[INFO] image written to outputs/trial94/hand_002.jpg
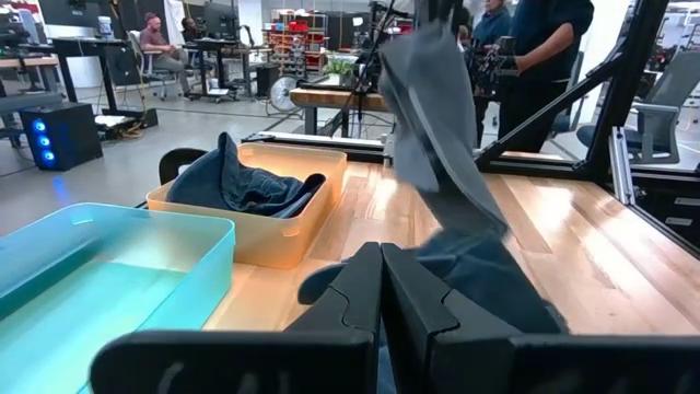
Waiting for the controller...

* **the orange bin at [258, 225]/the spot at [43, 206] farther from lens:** the spot at [43, 206]
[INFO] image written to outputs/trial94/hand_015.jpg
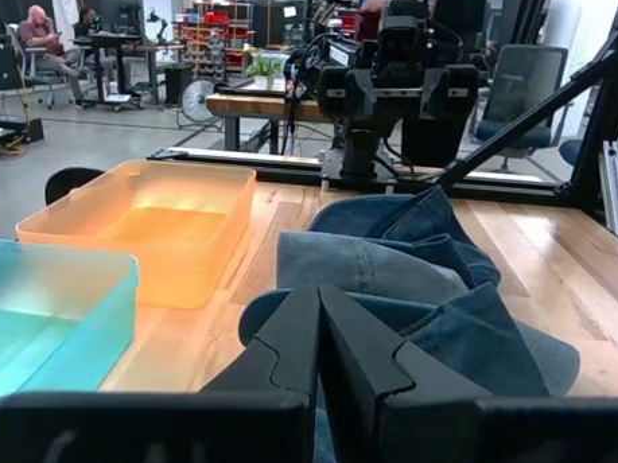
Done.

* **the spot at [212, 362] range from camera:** 0.34 m
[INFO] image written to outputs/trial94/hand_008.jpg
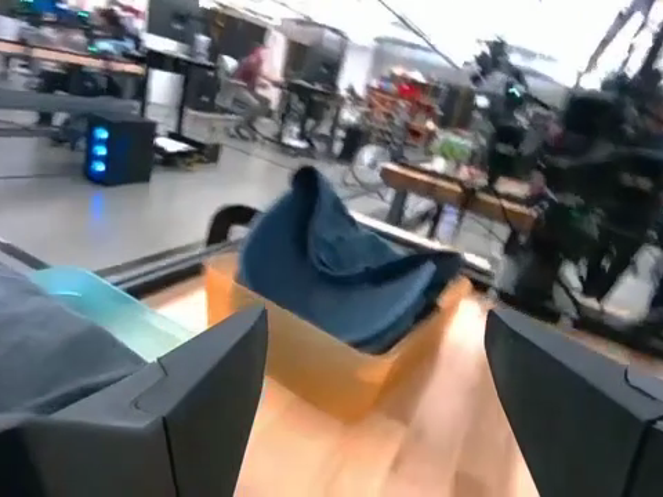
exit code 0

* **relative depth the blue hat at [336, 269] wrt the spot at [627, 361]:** -0.12 m
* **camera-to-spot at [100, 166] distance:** 3.14 m
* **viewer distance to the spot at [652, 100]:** 0.47 m
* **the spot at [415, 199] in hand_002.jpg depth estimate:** 0.59 m
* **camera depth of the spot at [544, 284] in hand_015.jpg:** 0.49 m
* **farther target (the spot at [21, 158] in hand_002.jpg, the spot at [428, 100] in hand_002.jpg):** the spot at [21, 158] in hand_002.jpg
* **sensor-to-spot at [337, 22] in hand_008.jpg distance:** 4.64 m
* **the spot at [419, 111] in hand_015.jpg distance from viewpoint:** 0.56 m
